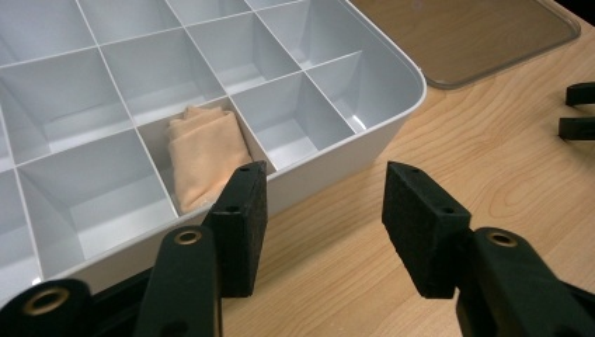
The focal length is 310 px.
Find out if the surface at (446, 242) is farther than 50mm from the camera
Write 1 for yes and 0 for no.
1
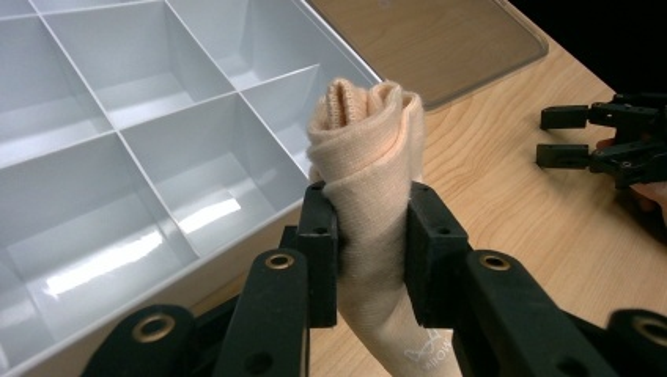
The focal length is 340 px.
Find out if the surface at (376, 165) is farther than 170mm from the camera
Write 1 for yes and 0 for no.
0
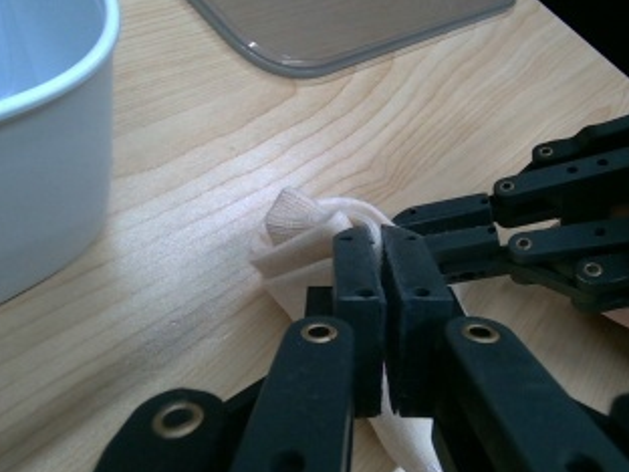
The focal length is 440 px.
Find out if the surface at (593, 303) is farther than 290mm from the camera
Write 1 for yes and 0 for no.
0
